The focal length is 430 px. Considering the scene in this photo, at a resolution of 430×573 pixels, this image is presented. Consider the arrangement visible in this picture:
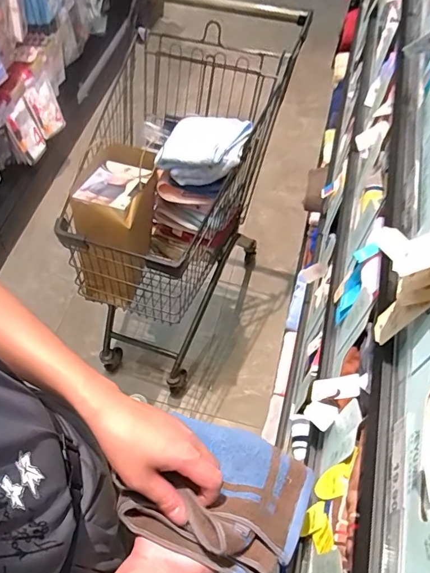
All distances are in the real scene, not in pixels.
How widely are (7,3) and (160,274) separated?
4.285 feet

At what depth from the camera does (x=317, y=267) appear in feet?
3.879

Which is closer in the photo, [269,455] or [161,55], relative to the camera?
[269,455]

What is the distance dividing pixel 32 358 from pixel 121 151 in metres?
0.886

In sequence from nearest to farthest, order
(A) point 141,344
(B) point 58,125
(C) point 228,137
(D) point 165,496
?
1. (D) point 165,496
2. (C) point 228,137
3. (A) point 141,344
4. (B) point 58,125

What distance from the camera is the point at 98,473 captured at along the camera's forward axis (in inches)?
15.96

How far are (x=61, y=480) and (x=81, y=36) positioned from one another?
2.496 meters

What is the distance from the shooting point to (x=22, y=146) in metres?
1.862

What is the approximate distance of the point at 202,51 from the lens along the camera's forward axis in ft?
4.192

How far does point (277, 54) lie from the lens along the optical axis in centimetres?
124.9

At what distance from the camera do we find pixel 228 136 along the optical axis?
4.014 ft

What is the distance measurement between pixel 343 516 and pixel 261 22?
1.212 metres

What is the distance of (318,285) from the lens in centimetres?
120.6

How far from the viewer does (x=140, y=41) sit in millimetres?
1307

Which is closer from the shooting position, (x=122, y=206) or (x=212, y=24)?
(x=122, y=206)

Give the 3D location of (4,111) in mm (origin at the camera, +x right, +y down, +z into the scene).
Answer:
(-826, -643, 1741)

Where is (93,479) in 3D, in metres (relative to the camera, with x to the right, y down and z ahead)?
(-0.125, 0.198, 0.392)

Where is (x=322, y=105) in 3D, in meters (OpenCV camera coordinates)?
(0.513, -0.860, 2.525)

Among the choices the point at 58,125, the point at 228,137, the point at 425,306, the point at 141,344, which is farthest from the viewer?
the point at 58,125

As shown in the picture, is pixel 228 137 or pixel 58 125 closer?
pixel 228 137

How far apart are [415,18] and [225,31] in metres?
0.474

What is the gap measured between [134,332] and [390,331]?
51.09 inches

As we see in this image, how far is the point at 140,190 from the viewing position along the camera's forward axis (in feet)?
3.486
